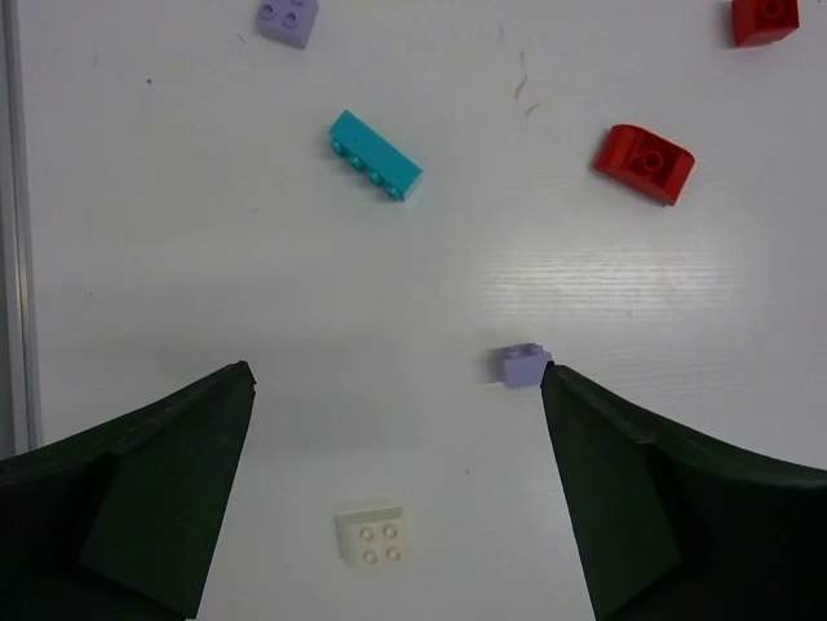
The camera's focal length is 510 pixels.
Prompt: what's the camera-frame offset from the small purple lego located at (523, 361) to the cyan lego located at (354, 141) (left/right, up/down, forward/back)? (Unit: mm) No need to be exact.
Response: left by 110 millimetres, up by 142 millimetres and back by 5 millimetres

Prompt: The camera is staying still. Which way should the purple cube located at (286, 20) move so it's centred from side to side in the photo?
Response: right

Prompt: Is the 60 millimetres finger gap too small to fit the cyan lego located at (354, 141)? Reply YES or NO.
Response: NO

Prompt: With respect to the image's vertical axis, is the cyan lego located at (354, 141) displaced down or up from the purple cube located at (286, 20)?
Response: down

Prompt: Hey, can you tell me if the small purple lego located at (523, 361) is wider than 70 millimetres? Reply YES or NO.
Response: NO

